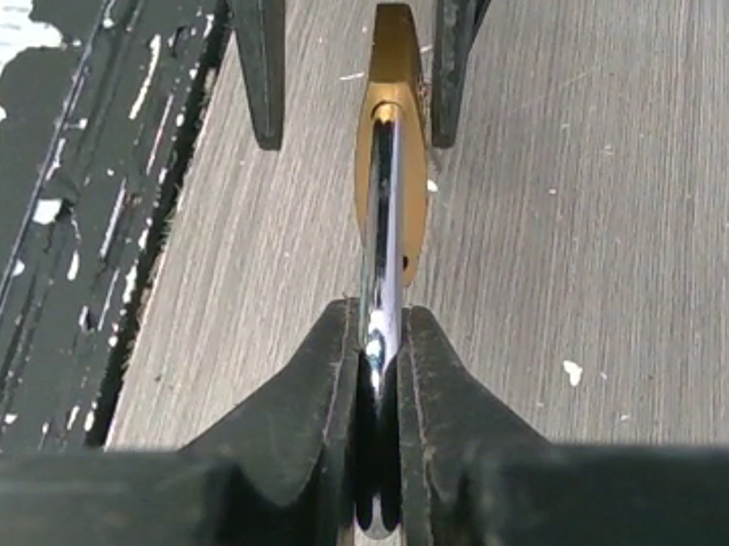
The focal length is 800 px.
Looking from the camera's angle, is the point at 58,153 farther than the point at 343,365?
Yes

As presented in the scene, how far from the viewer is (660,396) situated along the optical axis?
12.99 inches

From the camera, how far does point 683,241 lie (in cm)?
34.9

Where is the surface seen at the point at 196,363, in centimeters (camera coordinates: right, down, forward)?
(-7.3, 3.9, 35.7)

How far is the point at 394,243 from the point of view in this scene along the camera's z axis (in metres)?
0.14

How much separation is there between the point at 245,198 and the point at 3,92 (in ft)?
0.48

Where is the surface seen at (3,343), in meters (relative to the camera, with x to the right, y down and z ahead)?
(-0.164, 0.031, 0.370)

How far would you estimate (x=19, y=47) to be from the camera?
418mm

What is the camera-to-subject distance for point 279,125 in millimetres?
207

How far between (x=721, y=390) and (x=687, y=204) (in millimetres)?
83

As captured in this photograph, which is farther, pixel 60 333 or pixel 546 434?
pixel 60 333

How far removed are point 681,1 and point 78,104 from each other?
1.010ft

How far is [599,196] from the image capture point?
1.179ft

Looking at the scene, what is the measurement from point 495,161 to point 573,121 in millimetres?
42

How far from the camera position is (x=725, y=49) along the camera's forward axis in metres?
0.38

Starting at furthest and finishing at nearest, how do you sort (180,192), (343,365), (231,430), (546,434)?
(180,192) > (546,434) > (343,365) > (231,430)

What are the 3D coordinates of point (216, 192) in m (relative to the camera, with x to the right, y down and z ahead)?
(-0.070, -0.039, 0.382)

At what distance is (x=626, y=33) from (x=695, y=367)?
16.6 centimetres

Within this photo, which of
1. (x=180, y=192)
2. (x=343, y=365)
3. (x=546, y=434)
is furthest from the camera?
(x=180, y=192)

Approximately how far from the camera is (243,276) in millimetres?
367

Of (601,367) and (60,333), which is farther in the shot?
(60,333)

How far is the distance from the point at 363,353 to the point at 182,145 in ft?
0.99

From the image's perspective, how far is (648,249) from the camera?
1.146 feet
